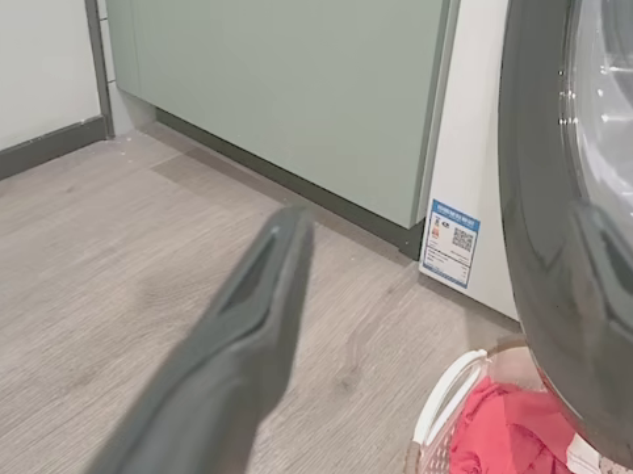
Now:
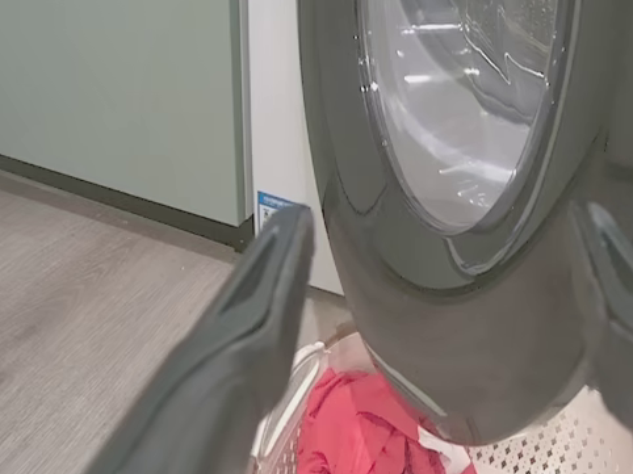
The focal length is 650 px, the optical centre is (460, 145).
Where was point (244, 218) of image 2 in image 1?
[415, 222]
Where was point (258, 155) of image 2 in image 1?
[439, 167]
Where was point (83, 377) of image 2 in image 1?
hidden
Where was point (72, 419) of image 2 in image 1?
hidden
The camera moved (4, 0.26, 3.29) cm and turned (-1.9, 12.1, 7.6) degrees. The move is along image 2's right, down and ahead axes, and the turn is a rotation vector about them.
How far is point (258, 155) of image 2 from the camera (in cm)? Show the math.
In image 1: (439, 167)
Lens distortion: small
With the camera's turn undone = (439, 167) rotated by (1.9, -12.1, -7.6) degrees = (301, 158)
Parallax in x = 301 - 258 = 43 px
Pixels from centre = 301 - 460 = -159 px
Depth = (focal length · move right - pixels from centre · move ahead) / parallax = (650 · 4 - (-159) · 3.29) / 43 = (2600 - (-523.11)) / 43 = 3123.11 / 43 = 72.6 cm
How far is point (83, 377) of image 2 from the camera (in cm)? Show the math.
In image 1: hidden, so can't triangulate
Depth by eye ≈ 67.7 cm
